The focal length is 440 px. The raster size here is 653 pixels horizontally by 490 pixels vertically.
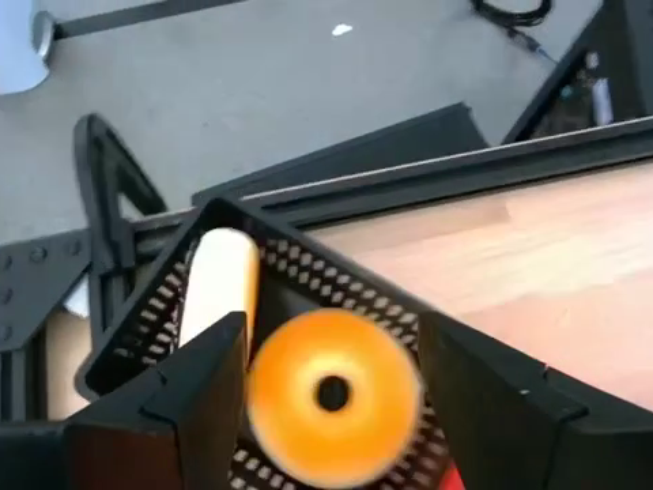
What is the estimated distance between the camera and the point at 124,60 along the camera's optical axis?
1.362 meters

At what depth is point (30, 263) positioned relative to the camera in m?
0.227

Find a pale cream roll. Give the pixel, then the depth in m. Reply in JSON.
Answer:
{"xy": [219, 278], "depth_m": 0.167}

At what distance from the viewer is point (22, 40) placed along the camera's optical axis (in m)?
1.234

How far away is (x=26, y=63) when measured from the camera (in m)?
1.271

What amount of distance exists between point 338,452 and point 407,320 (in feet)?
0.214

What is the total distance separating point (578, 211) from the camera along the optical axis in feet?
0.875

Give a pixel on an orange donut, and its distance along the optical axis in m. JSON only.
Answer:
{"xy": [327, 395], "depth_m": 0.198}

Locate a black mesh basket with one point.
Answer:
[154,312]

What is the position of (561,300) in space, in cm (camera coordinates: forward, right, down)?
(25.0, 12.8, 3.0)

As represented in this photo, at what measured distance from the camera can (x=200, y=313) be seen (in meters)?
0.161

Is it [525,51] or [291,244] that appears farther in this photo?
[525,51]

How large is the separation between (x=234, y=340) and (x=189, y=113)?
1336 mm

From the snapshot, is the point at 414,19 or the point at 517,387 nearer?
the point at 517,387

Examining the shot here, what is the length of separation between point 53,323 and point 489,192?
266mm

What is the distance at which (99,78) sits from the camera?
1.341 m

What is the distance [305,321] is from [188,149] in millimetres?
1155

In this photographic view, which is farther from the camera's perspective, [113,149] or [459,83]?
[459,83]

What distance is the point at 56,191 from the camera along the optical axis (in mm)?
1206

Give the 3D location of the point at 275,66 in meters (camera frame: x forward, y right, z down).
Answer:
(1.352, -0.158, -0.550)
